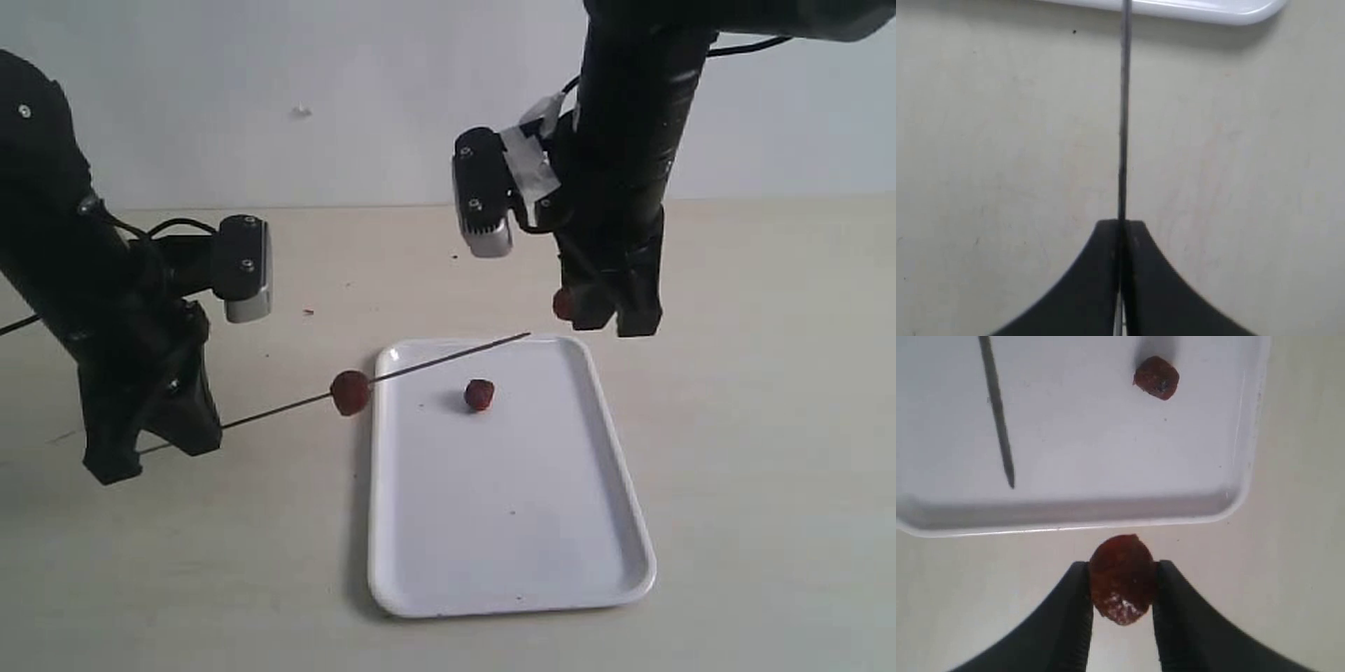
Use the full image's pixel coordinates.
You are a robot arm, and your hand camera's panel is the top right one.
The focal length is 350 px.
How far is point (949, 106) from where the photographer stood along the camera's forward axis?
20.3cm

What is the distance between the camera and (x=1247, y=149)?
213mm

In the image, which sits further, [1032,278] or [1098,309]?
[1032,278]

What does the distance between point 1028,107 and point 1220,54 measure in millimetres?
116

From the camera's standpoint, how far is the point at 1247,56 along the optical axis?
0.666 feet

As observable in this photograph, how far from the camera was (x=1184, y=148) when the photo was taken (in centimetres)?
21.1

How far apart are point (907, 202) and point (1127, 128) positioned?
138mm

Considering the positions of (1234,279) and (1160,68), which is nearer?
(1160,68)

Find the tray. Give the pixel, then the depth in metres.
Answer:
(1207, 9), 0.190 metres

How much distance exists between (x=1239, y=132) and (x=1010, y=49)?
14.2 cm

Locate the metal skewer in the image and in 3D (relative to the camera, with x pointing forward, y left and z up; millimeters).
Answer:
(1123, 104), at (205, -2, 37)

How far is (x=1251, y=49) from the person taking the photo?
20.2cm

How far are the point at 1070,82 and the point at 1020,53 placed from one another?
3.3 centimetres

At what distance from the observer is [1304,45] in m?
0.20

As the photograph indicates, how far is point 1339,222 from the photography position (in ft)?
0.73

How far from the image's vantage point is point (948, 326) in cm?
22.6

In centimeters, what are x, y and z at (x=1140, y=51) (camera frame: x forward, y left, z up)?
(20.0, -1.1, 6.7)

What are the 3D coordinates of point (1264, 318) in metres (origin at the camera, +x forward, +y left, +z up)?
(0.233, -0.093, -0.097)

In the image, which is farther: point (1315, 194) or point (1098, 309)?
point (1315, 194)
